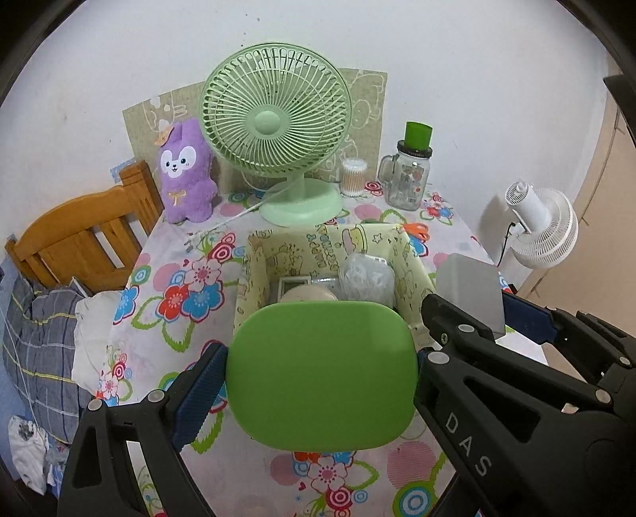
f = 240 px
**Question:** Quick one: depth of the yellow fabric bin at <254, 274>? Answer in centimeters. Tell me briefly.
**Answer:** 27.0 cm from the camera.

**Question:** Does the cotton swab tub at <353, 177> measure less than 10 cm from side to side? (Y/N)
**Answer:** Y

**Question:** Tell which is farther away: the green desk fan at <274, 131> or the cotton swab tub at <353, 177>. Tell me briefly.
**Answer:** The more distant is the cotton swab tub.

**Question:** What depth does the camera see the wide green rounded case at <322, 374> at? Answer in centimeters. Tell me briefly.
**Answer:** The depth is 10.1 cm.

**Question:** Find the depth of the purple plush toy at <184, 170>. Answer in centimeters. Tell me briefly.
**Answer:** Approximately 39.7 cm.

